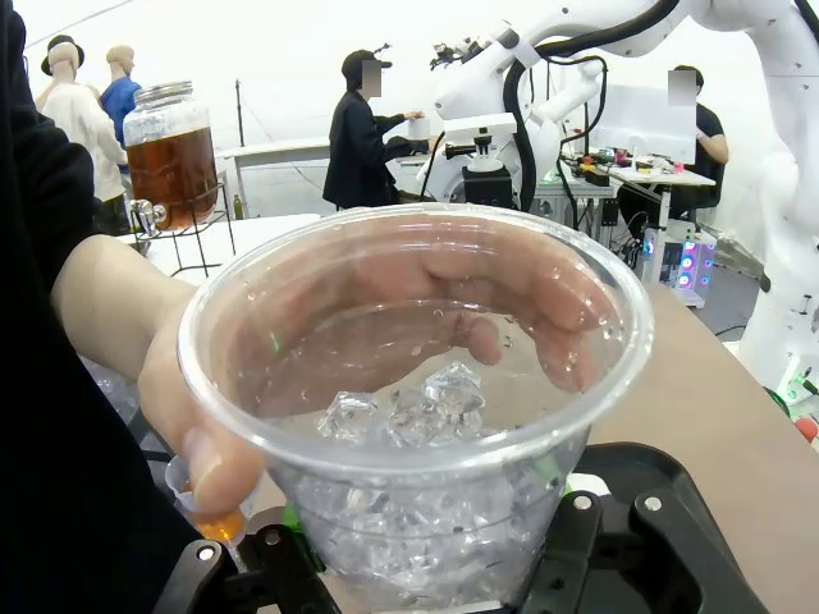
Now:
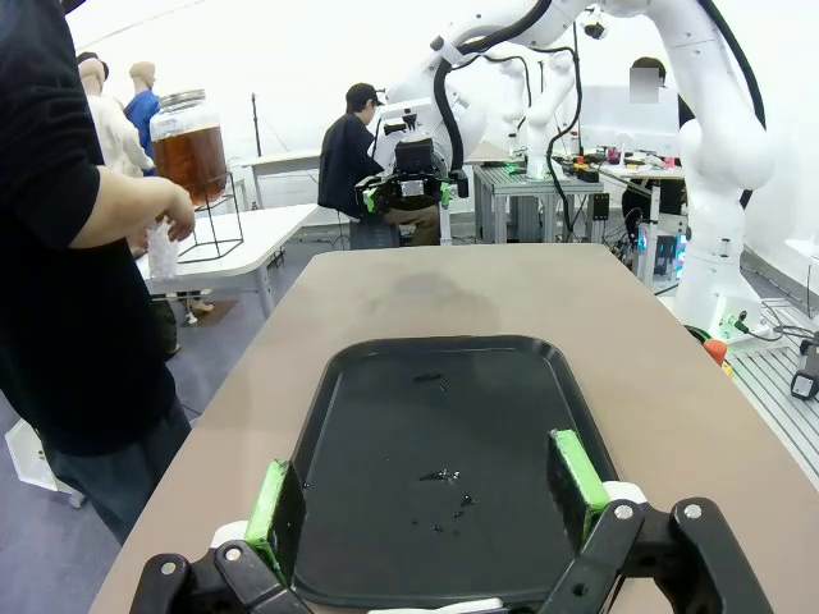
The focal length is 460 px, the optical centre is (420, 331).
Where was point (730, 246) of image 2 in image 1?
[810, 303]
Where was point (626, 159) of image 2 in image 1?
[637, 162]
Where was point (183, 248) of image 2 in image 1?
[167, 273]
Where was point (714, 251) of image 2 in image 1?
[794, 307]
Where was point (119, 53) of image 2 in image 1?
[96, 36]
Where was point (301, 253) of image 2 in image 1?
hidden
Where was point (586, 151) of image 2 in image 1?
[591, 150]
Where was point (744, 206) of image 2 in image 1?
[818, 254]
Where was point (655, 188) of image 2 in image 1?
[666, 194]
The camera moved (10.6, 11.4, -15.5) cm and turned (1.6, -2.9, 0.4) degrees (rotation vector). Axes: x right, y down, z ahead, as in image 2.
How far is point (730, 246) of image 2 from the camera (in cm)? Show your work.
In image 1: (810, 303)
Lens distortion: too large to triangulate
Estimated depth ~ 67.0 cm
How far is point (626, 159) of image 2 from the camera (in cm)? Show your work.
In image 1: (637, 162)
Lens distortion: too large to triangulate
Estimated depth ~ 240.9 cm
